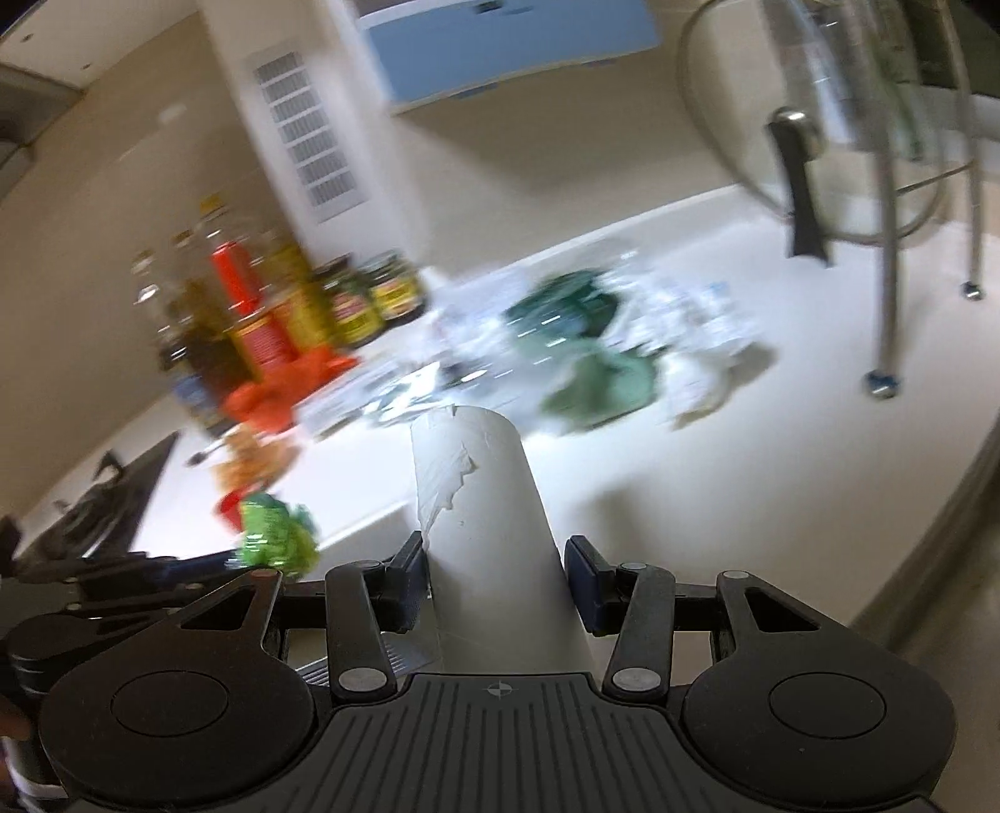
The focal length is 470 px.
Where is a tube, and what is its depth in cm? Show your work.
Pixel: (482, 501)
Opposite edges: (427, 552), (551, 532)
Apparent size = sqrt((551 - 427)^2 + (552 - 532)^2) = 126 px
True size: about 3.5 cm
Distance from the camera = focal length * true size / apparent size = 470 * 3.5 / 126 = 13.1 cm
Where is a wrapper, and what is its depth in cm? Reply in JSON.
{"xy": [275, 532], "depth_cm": 22.0}
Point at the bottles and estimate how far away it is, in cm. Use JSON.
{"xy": [250, 313], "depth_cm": 52.0}
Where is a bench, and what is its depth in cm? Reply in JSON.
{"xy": [750, 451], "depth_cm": 25.2}
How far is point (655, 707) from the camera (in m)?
0.051
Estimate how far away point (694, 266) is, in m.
0.482
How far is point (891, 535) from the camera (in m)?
0.170
